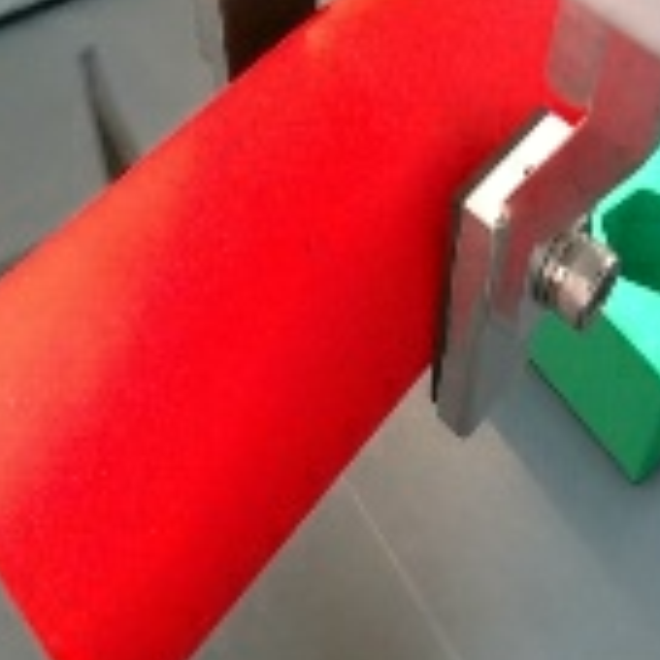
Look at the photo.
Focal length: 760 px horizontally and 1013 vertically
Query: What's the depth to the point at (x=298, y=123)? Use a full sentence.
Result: The camera sees the point at (x=298, y=123) at a depth of 12.4 centimeters.
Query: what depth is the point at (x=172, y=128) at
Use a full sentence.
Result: Seen from the camera, the point at (x=172, y=128) lies at a depth of 45.0 centimeters.
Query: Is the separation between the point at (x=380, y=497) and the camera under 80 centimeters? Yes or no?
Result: Yes
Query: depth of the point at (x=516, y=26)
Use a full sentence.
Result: The estimated depth of the point at (x=516, y=26) from the camera is 14.1 centimeters.
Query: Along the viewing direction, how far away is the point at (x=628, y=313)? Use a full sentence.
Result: Along the camera's viewing axis, the point at (x=628, y=313) is 30.5 centimeters out.
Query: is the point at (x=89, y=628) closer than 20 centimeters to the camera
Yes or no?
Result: Yes
